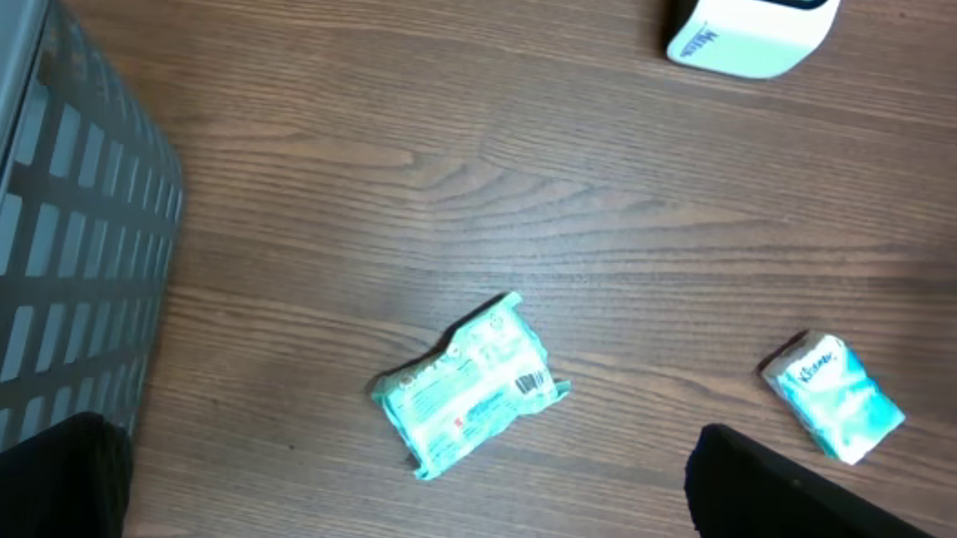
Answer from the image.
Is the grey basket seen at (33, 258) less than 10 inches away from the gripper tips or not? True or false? true
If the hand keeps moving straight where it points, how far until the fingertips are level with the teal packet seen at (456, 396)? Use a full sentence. The forward distance from the fingertips along the gripper's pointing direction to the teal packet seen at (456, 396) is 9.1 inches.
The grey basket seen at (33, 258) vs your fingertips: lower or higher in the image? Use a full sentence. The grey basket seen at (33, 258) is higher in the image.
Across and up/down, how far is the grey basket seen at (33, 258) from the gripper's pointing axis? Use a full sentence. It's 4.9 inches to the left and 0.8 inches down in the gripper's frame.
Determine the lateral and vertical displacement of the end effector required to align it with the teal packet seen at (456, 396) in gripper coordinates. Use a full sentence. It's 1.3 inches to the right and 7.4 inches down in the gripper's frame.
